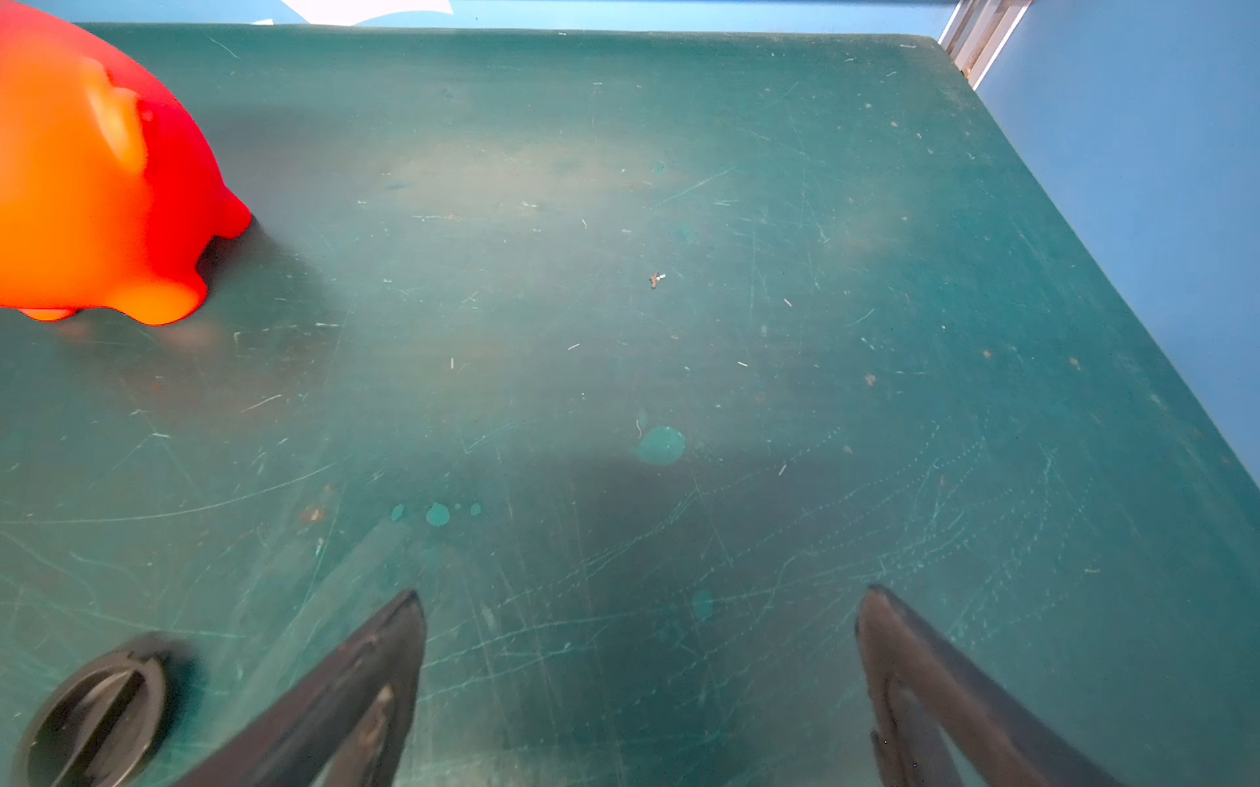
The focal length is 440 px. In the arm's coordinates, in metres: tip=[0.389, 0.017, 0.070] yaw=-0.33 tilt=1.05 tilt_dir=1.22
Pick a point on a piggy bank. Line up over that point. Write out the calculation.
Piggy bank: pixel (115, 198)
Going straight down, the gripper lands at: (625, 641)
Error right in the picture ≈ -0.191 m
Error up in the picture ≈ 0.125 m
Picture right, in the arm's axes = (cos(yaw), sin(yaw)) = (cos(-0.33), sin(-0.33)) = (0.946, -0.324)
Picture up, in the arm's axes = (-sin(yaw), cos(yaw)) = (0.324, 0.946)
Move = error right * picture right + error up * picture up = -0.191 * (0.946, -0.324) + 0.125 * (0.324, 0.946) = (-0.140, 0.180) m
Target = tip + move = (0.389, 0.017) + (-0.140, 0.180) = (0.249, 0.197) m
Length of the move = sqrt((-0.140)^2 + 0.180^2) = 0.228 m
Already lined up (within 0.02 m)? 0.228 >= 0.02, so no
